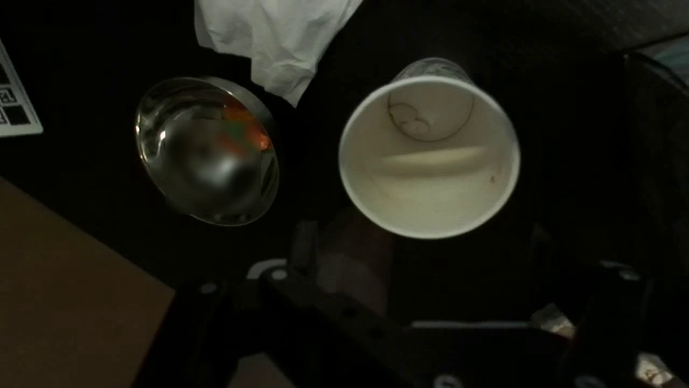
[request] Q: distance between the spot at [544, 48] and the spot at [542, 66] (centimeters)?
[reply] 1.1 centimeters
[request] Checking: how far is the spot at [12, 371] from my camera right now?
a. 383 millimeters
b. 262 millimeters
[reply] a
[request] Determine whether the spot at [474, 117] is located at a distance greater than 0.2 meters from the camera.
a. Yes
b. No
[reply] a
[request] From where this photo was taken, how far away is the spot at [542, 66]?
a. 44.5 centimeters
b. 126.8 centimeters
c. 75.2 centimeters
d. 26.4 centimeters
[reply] d
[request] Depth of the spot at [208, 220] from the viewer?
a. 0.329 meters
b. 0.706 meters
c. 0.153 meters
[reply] a
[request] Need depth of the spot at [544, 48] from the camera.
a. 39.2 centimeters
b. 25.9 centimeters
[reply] b
